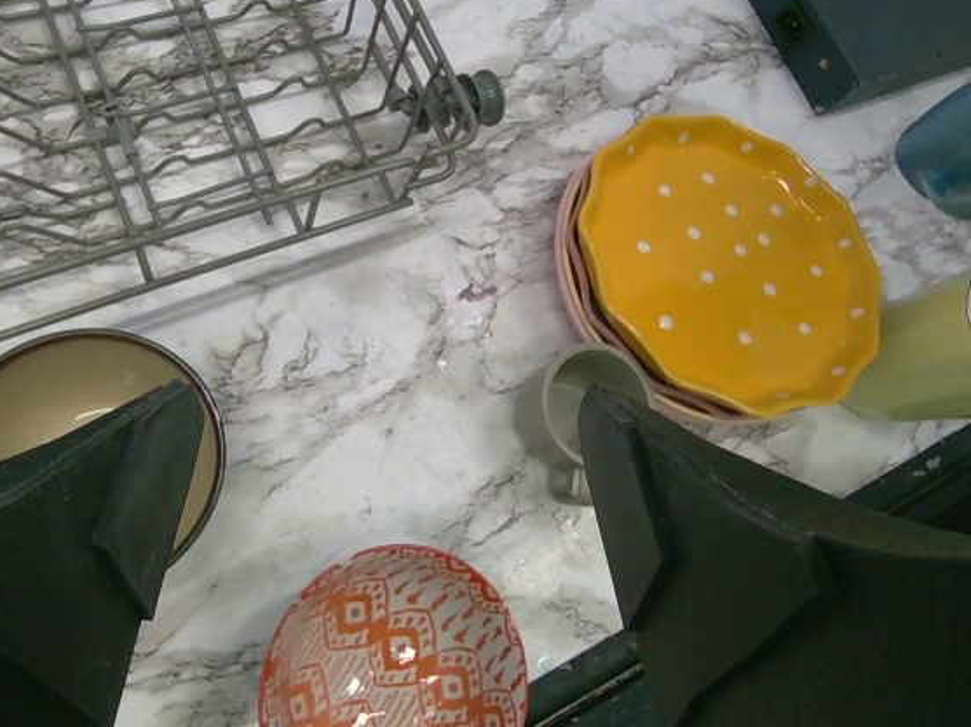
Seen through the front of a slide of this image, which side holds the orange white-dotted plate @ column 733, row 265, left or right?

Right

If the gripper is at the image centre, which way, right or left, must it move in the image to get away from the orange white-dotted plate @ column 733, row 265?

Left

